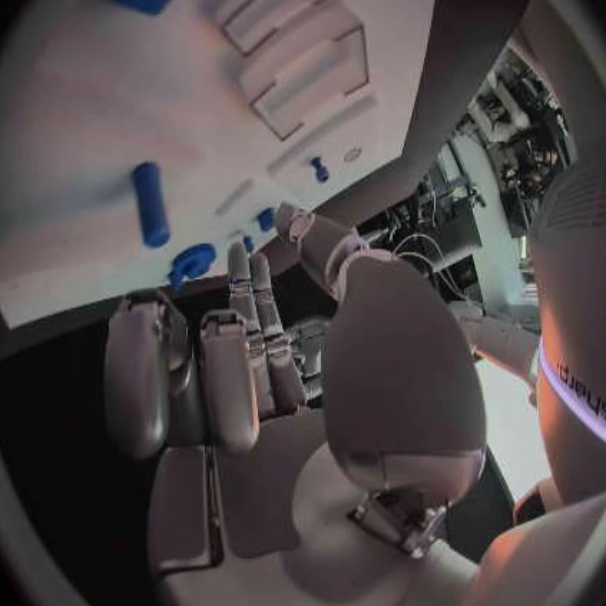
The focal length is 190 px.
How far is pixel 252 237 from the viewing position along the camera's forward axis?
29.4 centimetres

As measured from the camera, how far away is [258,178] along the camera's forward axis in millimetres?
168

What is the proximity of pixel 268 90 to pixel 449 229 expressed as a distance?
5.432 feet

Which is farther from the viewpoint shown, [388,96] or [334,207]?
[334,207]

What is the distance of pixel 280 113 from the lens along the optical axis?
0.090m

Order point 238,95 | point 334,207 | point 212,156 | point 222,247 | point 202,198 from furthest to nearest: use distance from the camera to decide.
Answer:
point 334,207, point 222,247, point 202,198, point 212,156, point 238,95

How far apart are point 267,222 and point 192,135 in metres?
0.134

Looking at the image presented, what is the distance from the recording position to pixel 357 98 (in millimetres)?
118

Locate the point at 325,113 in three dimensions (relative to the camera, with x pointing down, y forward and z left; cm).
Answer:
(-12.1, 12.5, -1.7)

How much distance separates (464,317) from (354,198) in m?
0.372

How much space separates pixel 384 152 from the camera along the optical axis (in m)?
0.224

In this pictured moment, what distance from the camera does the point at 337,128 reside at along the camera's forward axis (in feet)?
0.457

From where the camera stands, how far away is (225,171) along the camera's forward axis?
0.449 feet

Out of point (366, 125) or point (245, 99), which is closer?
point (245, 99)

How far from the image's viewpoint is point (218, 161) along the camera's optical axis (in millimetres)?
122

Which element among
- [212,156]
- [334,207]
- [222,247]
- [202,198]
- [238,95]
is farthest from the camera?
[334,207]

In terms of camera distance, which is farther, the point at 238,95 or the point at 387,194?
the point at 387,194

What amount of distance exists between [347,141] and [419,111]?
102mm

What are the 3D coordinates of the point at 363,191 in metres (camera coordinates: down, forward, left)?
(-0.181, 0.353, -0.120)

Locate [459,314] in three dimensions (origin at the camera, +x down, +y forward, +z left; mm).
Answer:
(25, 397, -401)

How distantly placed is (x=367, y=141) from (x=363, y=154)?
0.023 m

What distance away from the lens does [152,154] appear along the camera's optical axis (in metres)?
0.082

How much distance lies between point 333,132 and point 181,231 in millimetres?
167
